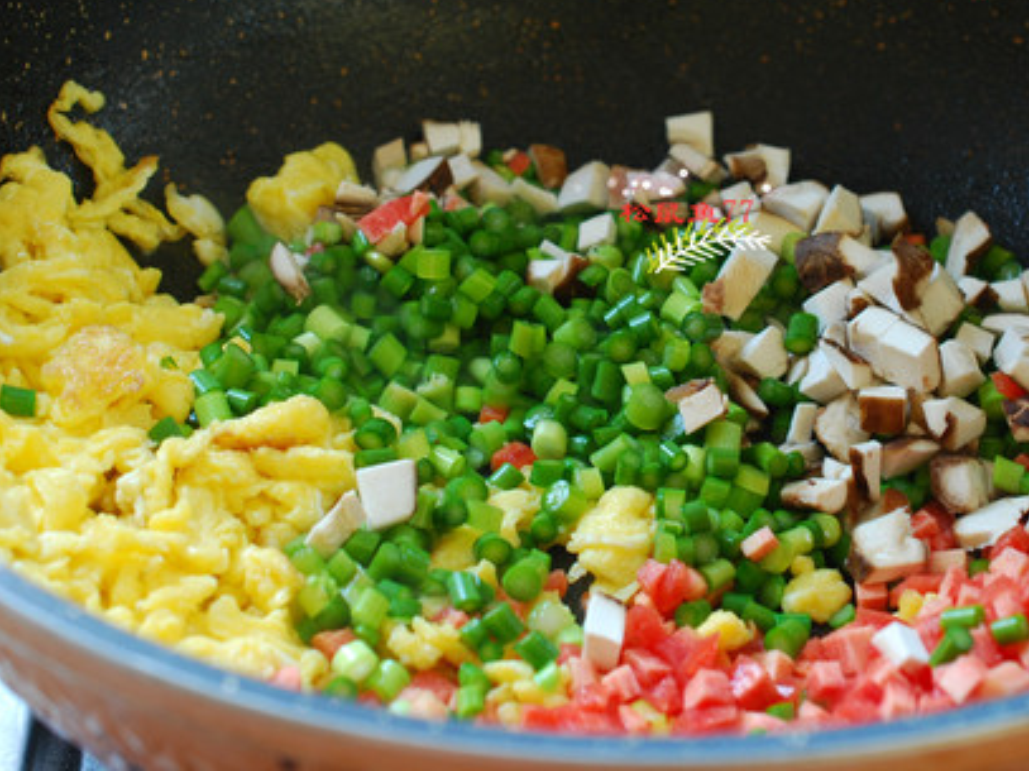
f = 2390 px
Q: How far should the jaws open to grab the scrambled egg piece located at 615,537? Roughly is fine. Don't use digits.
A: fifteen millimetres
